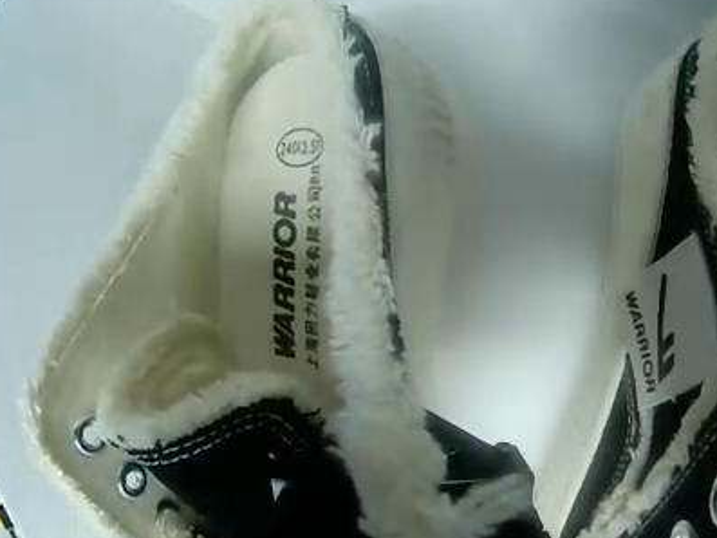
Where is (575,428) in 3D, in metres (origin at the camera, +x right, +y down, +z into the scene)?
(0.077, 0.058, 0.113)

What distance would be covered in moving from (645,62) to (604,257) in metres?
0.080

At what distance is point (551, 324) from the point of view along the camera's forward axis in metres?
0.123

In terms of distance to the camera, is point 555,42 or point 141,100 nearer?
point 555,42

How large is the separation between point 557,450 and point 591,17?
0.563 feet

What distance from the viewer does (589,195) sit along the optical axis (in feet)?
0.376

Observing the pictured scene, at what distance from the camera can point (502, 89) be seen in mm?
124

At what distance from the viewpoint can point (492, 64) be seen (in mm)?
125

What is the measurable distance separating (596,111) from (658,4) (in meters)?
0.065

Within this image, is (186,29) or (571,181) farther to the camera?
(186,29)

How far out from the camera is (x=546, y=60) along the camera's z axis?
11.6 centimetres

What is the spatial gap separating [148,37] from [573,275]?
0.644 feet

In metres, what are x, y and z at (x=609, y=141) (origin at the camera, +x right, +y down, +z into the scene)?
(0.088, -0.046, 0.109)

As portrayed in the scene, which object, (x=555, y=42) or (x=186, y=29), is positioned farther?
(x=186, y=29)

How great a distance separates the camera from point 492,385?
0.438 feet

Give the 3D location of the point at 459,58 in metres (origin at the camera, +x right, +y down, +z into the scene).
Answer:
(0.038, -0.083, 0.130)

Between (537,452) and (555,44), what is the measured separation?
0.160 metres

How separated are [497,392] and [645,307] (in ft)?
0.224

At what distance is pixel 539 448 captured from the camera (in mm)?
126

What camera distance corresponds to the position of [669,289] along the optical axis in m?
0.071

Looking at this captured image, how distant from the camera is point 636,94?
0.100 metres
